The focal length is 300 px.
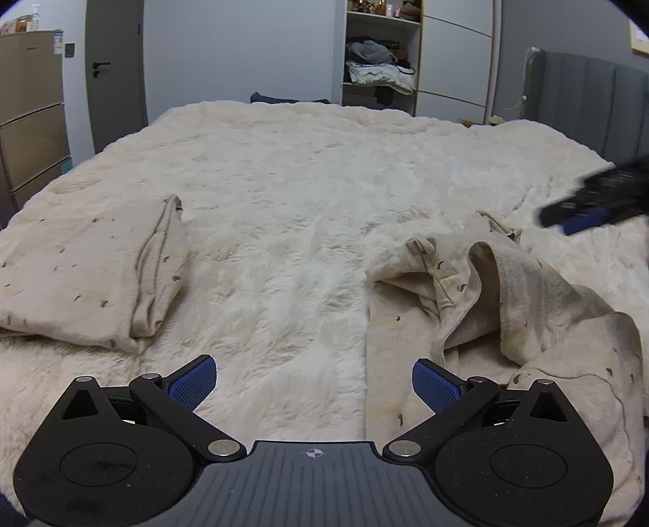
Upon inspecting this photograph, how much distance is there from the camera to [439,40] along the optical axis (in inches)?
58.99

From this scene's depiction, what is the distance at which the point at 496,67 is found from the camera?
151.9 cm

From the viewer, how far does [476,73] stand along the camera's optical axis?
5.298 feet

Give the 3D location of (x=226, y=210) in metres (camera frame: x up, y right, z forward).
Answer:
(0.107, -0.124, 0.409)

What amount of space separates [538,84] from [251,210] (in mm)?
1822

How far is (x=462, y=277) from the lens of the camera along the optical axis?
0.217 m

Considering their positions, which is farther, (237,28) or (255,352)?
(237,28)

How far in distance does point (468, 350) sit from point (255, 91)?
2.555 metres

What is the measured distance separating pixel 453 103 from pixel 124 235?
7.674ft

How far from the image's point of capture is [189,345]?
21.9cm

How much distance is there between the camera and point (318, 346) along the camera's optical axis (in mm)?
233

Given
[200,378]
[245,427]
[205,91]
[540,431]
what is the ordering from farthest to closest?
[205,91] → [245,427] → [200,378] → [540,431]

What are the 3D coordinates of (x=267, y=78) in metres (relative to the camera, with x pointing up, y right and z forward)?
(1.664, -0.384, 2.013)

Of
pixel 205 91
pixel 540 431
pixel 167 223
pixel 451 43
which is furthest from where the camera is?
pixel 205 91

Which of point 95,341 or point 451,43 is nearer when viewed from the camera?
point 95,341

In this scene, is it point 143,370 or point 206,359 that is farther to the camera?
point 143,370

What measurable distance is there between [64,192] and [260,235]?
1.783 ft

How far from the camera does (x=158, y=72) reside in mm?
1962

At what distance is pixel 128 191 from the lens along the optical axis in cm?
48.0

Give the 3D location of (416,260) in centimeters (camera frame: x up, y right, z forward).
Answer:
(2.3, 8.8, 25.6)

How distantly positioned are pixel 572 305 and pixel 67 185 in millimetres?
895

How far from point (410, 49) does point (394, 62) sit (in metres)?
0.186

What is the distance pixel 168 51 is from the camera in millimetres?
1853
